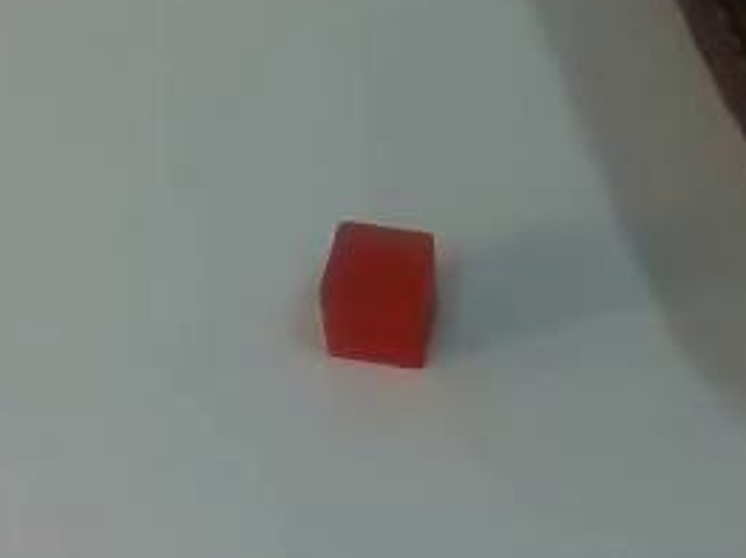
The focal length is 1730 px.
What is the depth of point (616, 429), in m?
0.480
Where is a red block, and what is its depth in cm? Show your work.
Pixel: (381, 270)
Edges: (368, 362), (387, 227)
Span in pixels = sqrt((387 - 368)**2 + (362 - 227)**2) = 136 px
True span ~ 4.0 cm
Distance from the camera = focal length * true span / span in pixels = 1730 * 4.0 / 136 = 50.9 cm
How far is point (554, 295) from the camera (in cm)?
51.2
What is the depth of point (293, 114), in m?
0.568
